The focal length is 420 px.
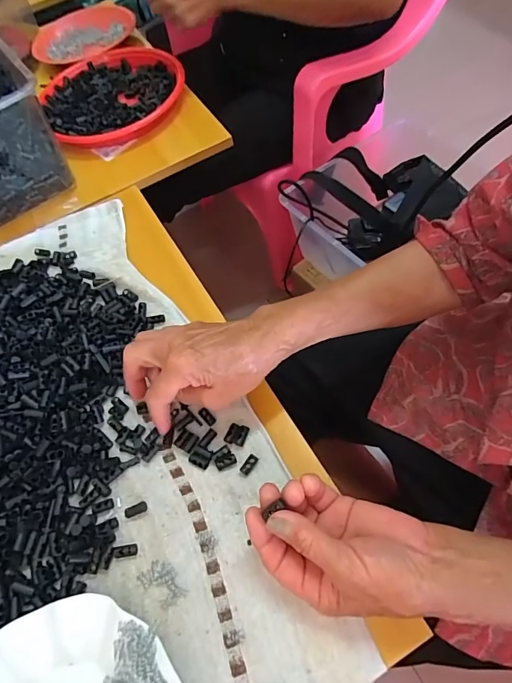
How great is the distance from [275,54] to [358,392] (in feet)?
2.026

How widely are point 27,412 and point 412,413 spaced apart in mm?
394

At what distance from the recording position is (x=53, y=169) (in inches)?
22.05

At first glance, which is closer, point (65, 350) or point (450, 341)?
point (65, 350)

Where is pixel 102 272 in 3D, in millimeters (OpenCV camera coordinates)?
(-183, -83, 505)

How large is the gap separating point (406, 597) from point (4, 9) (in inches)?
49.95

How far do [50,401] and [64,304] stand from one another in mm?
128

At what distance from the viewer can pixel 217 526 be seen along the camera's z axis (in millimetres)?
358

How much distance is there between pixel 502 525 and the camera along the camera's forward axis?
38.8cm

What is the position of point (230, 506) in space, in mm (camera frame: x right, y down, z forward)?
(-22, 143, 365)

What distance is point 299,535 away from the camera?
28.9 cm

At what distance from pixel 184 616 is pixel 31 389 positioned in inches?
9.65

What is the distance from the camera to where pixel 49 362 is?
1.391 ft

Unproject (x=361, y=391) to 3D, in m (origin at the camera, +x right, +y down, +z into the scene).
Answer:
(0.135, 0.063, 0.538)

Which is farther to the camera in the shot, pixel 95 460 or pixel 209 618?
pixel 95 460

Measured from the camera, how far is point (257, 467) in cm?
37.5

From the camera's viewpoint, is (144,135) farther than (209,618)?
Yes

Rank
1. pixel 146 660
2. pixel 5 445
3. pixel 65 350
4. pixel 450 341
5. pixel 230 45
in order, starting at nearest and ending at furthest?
pixel 146 660
pixel 5 445
pixel 65 350
pixel 450 341
pixel 230 45

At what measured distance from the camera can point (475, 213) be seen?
35.5cm

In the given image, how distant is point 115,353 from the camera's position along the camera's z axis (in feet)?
1.436

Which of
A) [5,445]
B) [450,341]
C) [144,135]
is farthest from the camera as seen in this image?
[144,135]

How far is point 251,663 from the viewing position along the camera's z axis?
310 mm

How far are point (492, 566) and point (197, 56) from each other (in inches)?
39.19
